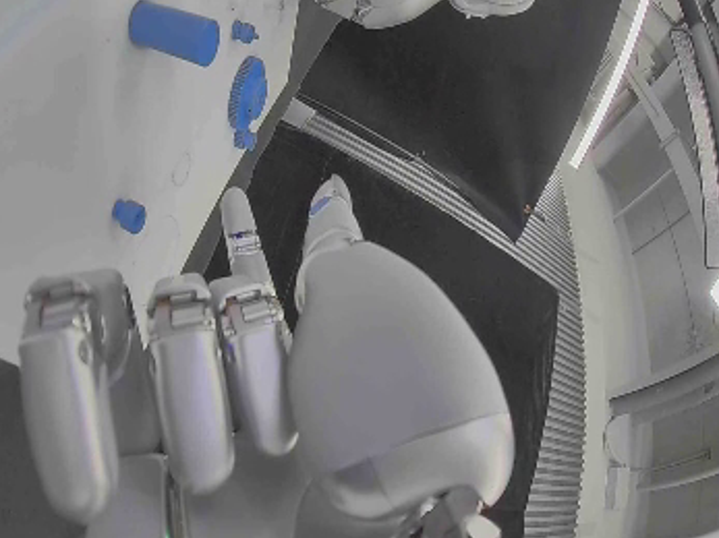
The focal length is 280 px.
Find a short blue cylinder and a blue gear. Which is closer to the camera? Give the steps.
Short blue cylinder: pixel (185, 36), depth ~ 8.9 cm
Blue gear: pixel (249, 90), depth ~ 24.2 cm
Comparison: 8.9 < 24.2
Answer: short blue cylinder
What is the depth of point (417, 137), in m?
1.08
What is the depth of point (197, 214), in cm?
26.0
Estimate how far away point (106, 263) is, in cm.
12.9
